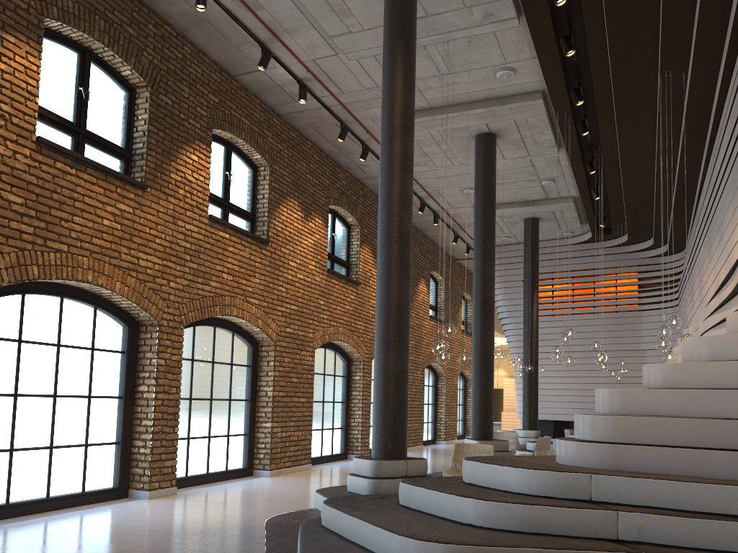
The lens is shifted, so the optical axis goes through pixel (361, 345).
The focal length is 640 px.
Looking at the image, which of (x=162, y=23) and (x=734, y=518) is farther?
(x=162, y=23)

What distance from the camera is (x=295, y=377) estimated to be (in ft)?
37.2

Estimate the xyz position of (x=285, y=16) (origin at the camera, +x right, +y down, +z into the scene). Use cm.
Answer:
(-97, -418, 807)

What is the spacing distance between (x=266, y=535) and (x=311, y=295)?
6.45 metres

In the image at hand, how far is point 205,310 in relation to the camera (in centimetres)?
895

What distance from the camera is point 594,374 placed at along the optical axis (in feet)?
58.3

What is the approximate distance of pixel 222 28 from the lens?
838 cm

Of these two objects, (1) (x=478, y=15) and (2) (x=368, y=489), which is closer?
(2) (x=368, y=489)

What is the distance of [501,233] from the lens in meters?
17.5

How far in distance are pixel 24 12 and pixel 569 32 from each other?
246 inches

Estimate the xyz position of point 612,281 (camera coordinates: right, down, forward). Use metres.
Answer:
(7.52, -1.92, 19.07)

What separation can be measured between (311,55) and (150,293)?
408cm

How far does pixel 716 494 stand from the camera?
3492 mm

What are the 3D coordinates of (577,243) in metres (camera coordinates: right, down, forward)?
(6.16, -2.90, 18.12)

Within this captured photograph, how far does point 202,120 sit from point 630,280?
46.8 ft

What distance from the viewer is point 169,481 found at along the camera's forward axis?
27.1 ft

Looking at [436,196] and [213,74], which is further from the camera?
[436,196]

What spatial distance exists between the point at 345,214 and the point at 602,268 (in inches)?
330

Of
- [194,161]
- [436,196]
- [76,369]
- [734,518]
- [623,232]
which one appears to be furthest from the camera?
[623,232]

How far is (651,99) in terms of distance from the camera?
30.2 ft

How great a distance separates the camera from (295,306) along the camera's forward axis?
448 inches

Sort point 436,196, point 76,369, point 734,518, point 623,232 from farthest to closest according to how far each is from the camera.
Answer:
point 623,232 > point 436,196 > point 76,369 > point 734,518

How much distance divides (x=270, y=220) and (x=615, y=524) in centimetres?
820
